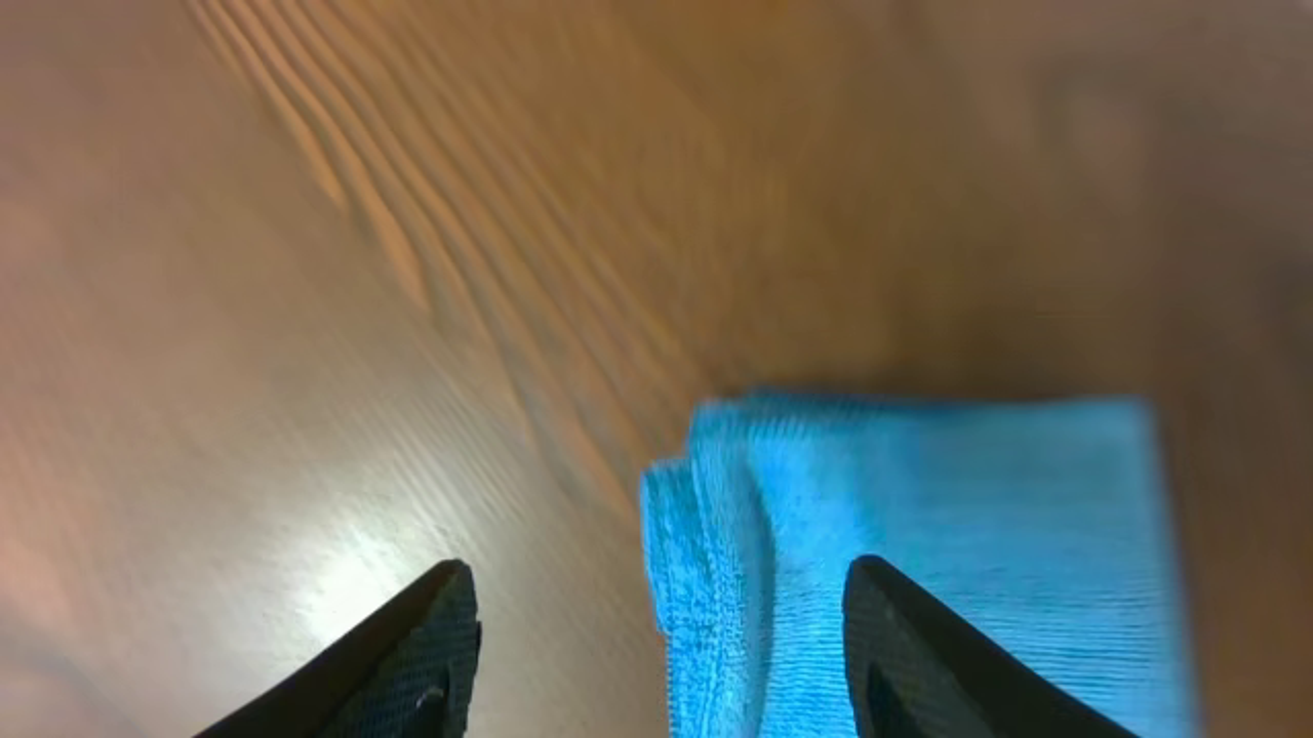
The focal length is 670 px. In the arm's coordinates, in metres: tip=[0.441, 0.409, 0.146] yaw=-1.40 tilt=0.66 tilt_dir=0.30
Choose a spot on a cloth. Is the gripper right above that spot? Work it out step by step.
Cloth: pixel (1000, 495)
Going straight down, the gripper lands at: (685, 564)
Error right in the image ≈ 0.094 m
Error up in the image ≈ 0.021 m
Image right, in the arm's axes = (cos(yaw), sin(yaw)) = (cos(-1.40), sin(-1.40)) = (0.170, -0.985)
Image up, in the arm's axes = (-sin(yaw), cos(yaw)) = (0.985, 0.170)
Move = error right × image right + error up × image up = 0.094 × (0.170, -0.985) + 0.021 × (0.985, 0.170) = (0.037, -0.089) m
New position = tip + move = (0.441, 0.409) + (0.037, -0.089) = (0.478, 0.320) m
Length of the move = √(0.037² + (-0.089)²) = 0.096 m
Lined up (within 0.02 m)? 0.096 ≥ 0.02, so no
